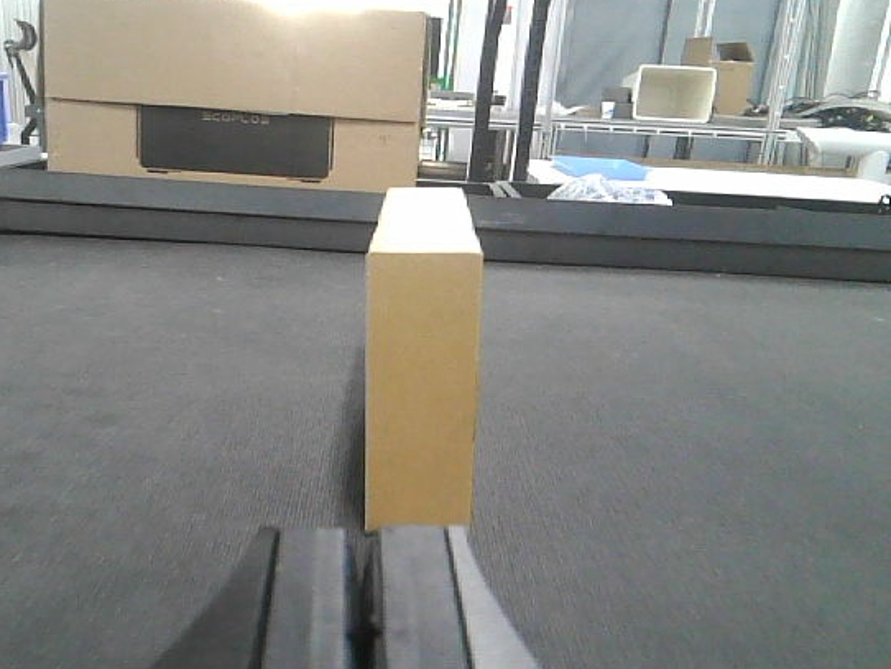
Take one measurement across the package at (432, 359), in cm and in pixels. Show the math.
Actual size ≈ 5.5 cm
Edge pixels: (365, 359), (479, 359)
Size in the image = 479 − 365 = 114 px
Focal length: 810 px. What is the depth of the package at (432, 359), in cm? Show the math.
Distance from the camera = focal length × actual size / size in the image = 810 × 5.5 / 114 = 39.1 cm
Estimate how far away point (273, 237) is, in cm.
105.0
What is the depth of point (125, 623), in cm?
34.4
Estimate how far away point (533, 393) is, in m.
0.63
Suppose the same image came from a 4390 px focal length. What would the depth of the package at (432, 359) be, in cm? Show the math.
Distance from the camera = focal length × actual size / size in the image = 4390 × 5.5 / 114 = 211.8 cm
